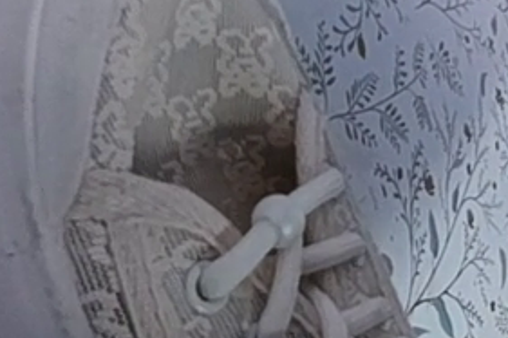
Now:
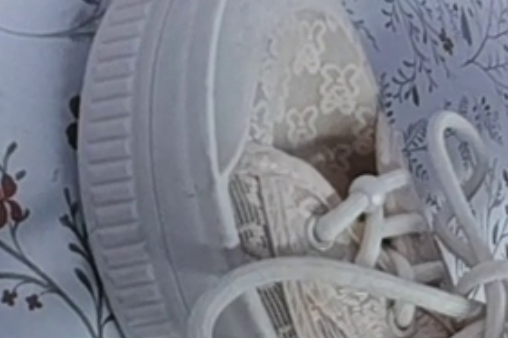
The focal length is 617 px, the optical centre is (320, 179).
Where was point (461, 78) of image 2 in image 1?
[416, 22]
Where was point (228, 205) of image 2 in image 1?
[64, 266]
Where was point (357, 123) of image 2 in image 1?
[271, 108]
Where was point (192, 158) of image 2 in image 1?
[7, 200]
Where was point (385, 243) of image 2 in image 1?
[306, 282]
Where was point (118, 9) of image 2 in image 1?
out of view
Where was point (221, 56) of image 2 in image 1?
[45, 42]
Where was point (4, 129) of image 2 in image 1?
out of view
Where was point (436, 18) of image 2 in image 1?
out of view
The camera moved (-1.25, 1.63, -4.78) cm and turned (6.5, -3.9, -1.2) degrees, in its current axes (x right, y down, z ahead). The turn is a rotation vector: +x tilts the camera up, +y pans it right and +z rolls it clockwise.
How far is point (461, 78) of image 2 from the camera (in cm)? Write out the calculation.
Same point in image 1: (416, 22)
Lens distortion: too large to triangulate
Depth by eye ~ 39.1 cm
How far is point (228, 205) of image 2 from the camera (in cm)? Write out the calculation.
Same point in image 1: (64, 266)
Lens distortion: too large to triangulate
Depth by eye ~ 13.3 cm
